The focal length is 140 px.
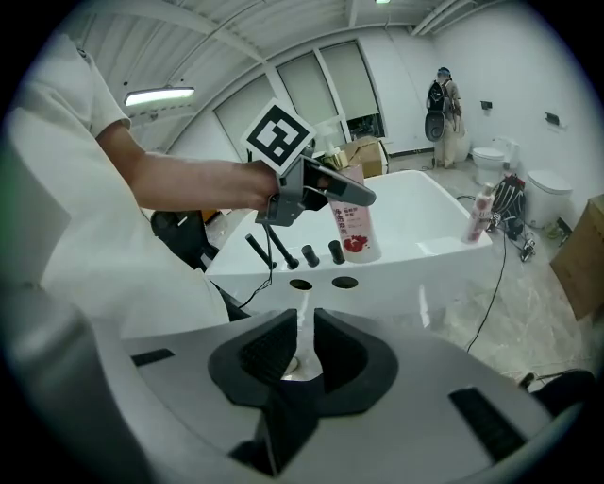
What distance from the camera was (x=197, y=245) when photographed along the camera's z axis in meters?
1.022

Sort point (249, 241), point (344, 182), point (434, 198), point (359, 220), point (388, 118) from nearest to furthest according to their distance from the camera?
1. point (344, 182)
2. point (359, 220)
3. point (249, 241)
4. point (434, 198)
5. point (388, 118)

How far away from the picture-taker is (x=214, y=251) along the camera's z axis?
126.8 centimetres

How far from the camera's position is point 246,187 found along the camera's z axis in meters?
0.182

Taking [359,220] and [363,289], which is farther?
[363,289]

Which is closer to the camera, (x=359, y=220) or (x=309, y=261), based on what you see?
(x=359, y=220)

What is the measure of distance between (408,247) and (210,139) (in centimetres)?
457.0

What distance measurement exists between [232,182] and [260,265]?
0.558m

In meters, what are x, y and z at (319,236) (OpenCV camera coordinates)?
(0.114, -0.034, 1.079)

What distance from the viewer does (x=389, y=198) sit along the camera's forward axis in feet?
3.002

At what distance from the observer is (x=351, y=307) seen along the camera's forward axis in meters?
0.712

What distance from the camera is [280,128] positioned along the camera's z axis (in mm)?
130

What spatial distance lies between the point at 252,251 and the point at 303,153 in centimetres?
77.9

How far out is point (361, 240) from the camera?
0.799 feet

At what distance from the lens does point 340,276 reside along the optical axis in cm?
53.5

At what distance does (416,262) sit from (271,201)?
0.492 m

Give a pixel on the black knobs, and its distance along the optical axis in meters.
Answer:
(338,252), 0.476 meters

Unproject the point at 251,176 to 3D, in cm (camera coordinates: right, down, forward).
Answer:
(-7.0, -8.6, 17.3)
